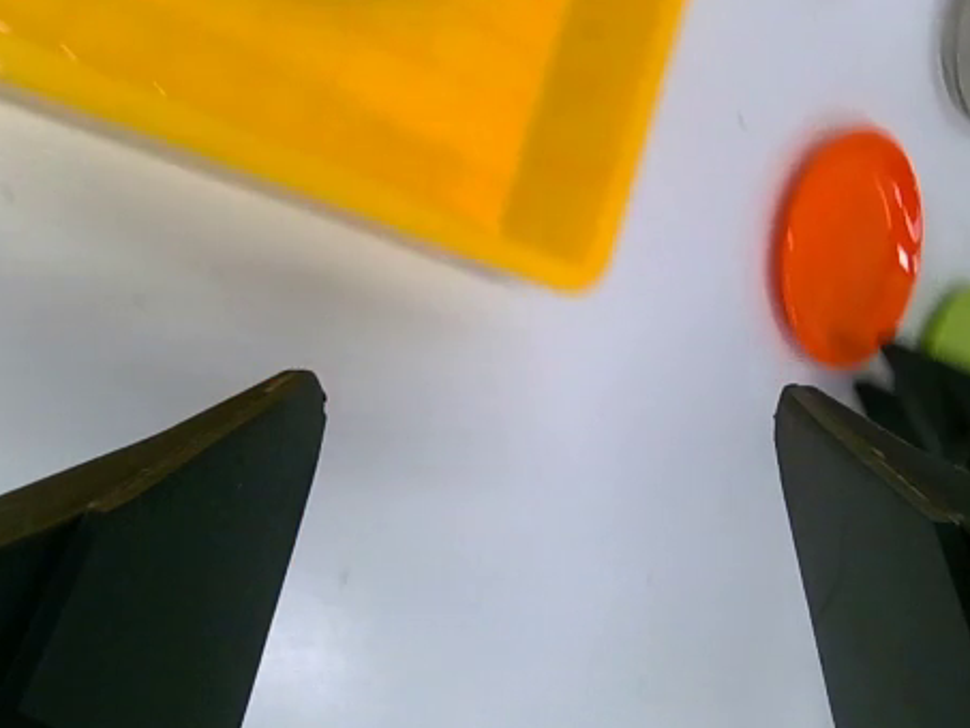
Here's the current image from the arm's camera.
Input: Should a planner that only sees the right half of the picture be able to grasp the orange plate near (851,213)? Answer in JSON.
Output: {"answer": "yes"}
Input: Moving sideways at a steady speed, the orange plate near (851,213) would exit the picture quickest by heading which way, left or right? Answer in JSON.
Output: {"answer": "right"}
